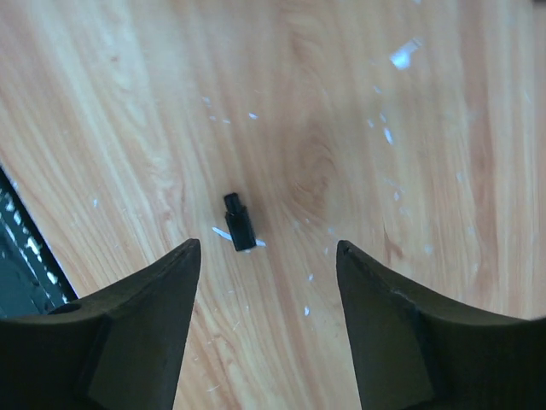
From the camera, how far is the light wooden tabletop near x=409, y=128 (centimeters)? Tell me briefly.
The range from the camera to the light wooden tabletop near x=409, y=128 is 19.0 centimeters.
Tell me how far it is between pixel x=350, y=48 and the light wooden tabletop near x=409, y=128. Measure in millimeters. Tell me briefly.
Measured in 3D, the distance from pixel x=350, y=48 to the light wooden tabletop near x=409, y=128 is 57 millimeters.
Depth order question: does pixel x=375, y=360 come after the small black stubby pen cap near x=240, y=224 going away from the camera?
No.
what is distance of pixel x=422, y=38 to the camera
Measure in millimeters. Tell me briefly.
The z-distance from the camera to pixel x=422, y=38 is 174 millimeters.
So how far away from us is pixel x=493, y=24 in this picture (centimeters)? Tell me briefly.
Pixel x=493, y=24 appears at a camera distance of 17.5 centimeters.
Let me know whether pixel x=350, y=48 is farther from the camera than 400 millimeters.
No.
